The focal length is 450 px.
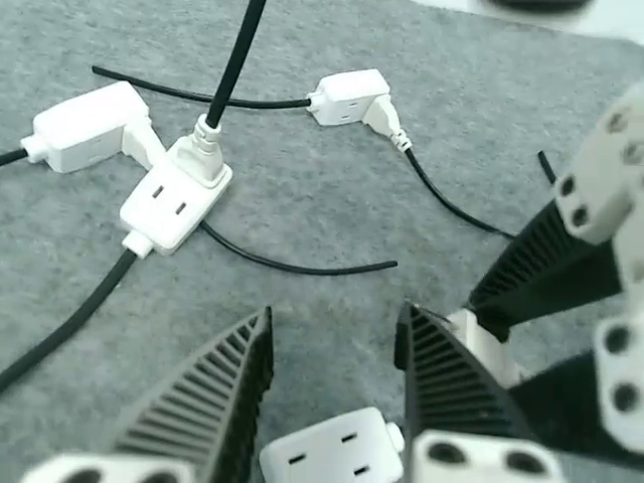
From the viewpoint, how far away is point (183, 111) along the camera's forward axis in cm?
25.0

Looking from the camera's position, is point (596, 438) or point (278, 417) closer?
point (596, 438)

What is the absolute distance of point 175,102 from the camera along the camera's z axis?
0.825ft

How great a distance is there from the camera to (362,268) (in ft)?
0.760

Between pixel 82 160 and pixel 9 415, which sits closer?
pixel 9 415

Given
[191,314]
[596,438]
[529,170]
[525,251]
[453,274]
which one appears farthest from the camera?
[529,170]

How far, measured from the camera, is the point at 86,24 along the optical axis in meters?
0.262

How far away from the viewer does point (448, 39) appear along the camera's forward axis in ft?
1.161

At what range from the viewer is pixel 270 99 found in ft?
0.897

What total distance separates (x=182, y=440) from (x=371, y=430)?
0.115 meters

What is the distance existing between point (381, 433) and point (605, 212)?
115 mm

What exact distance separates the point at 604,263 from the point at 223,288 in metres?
0.148

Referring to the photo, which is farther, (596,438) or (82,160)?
(82,160)

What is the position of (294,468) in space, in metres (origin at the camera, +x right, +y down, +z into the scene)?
(-0.009, 0.083, 0.167)

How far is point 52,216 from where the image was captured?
19.9cm

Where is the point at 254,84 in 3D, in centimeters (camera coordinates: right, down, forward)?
(-4.0, -9.7, 27.6)

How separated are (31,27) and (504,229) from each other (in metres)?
0.292

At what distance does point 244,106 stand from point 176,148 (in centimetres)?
6.8

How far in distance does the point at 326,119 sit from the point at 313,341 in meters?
0.135

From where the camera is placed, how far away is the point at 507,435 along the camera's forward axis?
0.080 metres

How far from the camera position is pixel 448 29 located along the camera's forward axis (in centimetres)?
36.0

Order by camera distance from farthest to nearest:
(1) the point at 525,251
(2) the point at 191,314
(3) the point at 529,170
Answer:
(3) the point at 529,170, (2) the point at 191,314, (1) the point at 525,251

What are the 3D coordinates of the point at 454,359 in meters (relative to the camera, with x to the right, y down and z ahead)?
(0.031, 0.027, 0.104)
